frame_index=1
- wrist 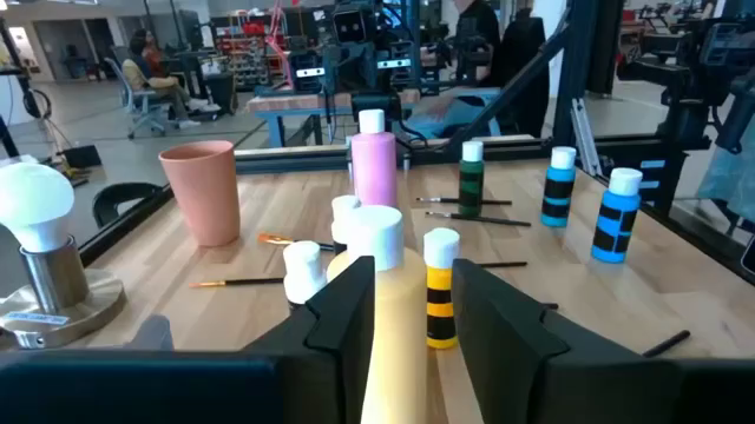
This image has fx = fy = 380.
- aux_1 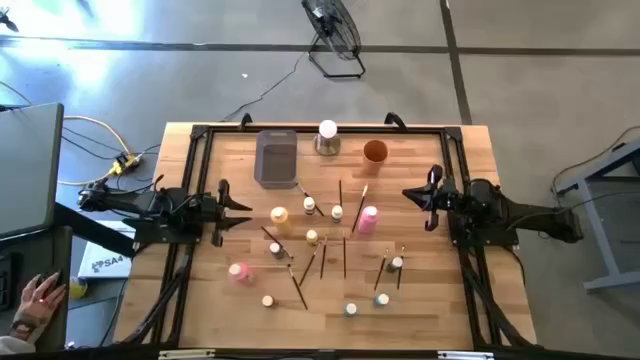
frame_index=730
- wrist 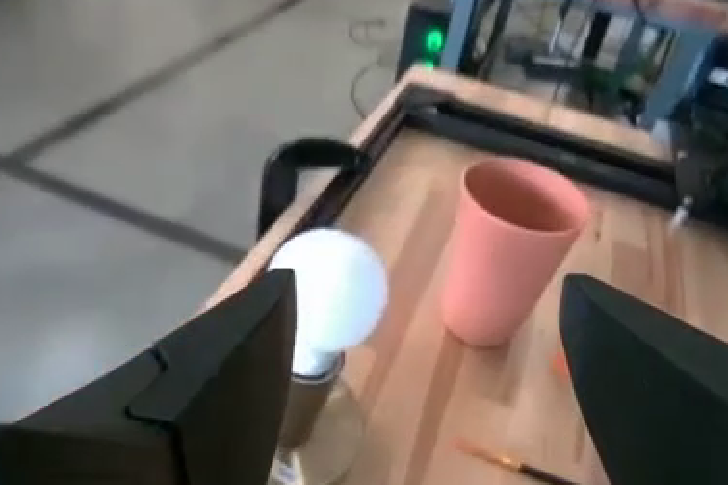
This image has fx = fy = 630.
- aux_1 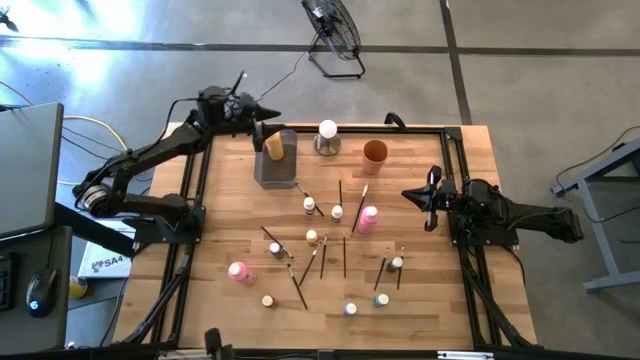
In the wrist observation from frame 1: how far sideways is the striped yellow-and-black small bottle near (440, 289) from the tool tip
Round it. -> 4 centimetres right
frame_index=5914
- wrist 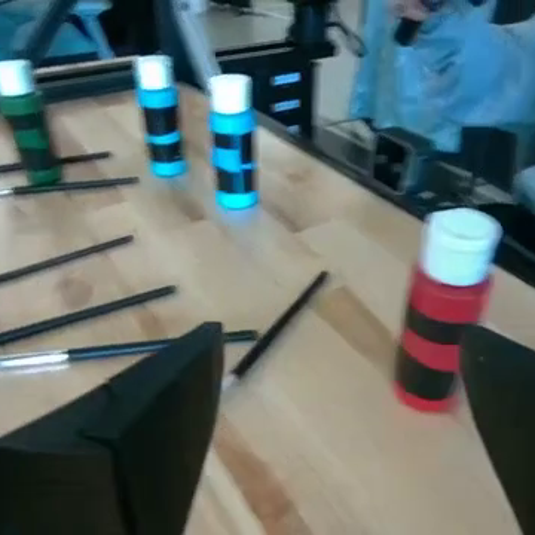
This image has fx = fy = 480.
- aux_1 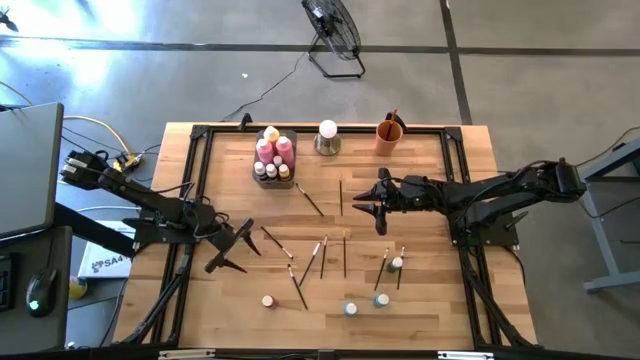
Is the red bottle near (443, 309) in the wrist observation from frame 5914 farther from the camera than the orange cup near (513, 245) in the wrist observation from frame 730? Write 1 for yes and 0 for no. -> 0
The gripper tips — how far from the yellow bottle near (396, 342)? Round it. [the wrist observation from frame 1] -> Approx. 8 centimetres
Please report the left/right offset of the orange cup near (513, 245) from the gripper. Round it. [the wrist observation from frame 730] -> 7 centimetres right
